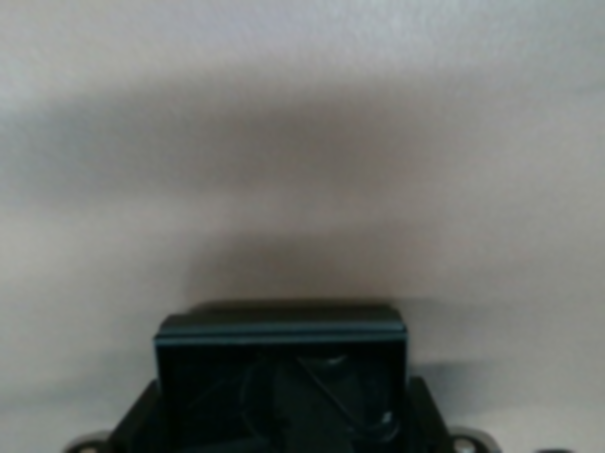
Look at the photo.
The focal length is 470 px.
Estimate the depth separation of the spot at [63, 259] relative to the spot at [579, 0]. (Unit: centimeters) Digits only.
3.5
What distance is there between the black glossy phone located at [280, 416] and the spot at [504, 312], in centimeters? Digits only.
7.5
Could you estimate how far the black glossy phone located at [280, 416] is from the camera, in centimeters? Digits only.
13.9
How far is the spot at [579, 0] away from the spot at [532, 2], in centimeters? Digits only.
1.1
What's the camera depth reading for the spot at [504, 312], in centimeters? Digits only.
14.1
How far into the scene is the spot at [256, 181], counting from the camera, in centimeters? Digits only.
13.3
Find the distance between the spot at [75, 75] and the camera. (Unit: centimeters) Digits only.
12.7
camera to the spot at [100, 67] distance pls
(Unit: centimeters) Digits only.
12.6
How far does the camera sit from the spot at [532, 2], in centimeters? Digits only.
11.3
